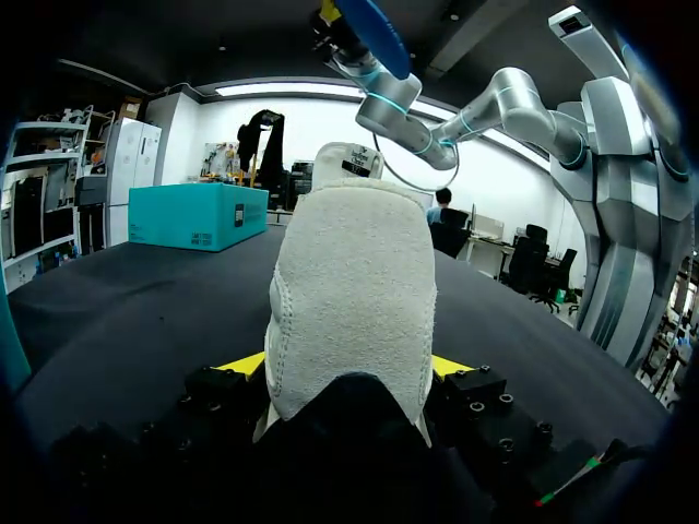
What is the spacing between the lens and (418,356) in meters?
0.068

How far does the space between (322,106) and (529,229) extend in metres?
3.165

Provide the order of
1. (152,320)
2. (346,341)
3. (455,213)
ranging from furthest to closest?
(455,213)
(152,320)
(346,341)

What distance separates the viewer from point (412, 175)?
301.4 cm

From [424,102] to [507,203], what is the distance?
2.211 metres

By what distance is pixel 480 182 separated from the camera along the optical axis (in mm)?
3090

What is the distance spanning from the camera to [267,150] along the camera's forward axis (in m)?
2.051

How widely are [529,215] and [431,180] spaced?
2.215 m

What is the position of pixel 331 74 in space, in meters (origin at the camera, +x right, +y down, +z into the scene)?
(-0.212, -2.568, 2.273)

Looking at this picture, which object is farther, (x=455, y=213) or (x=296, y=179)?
(x=296, y=179)

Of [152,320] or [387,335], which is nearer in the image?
[387,335]

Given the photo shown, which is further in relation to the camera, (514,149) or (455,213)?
(514,149)

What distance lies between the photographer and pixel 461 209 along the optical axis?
10.448 feet

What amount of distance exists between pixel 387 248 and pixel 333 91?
336.1 cm

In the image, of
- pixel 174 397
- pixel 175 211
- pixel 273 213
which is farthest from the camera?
pixel 273 213

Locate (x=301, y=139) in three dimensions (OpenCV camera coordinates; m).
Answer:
(-0.640, -1.808, 2.850)

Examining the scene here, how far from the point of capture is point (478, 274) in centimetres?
54.3

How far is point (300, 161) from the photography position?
2647 millimetres

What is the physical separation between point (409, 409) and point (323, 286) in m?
0.049

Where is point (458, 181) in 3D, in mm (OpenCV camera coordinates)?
(1697, -1315, 3075)

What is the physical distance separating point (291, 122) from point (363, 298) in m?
3.511

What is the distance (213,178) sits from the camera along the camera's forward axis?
2845 millimetres

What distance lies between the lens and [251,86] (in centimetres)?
222.5
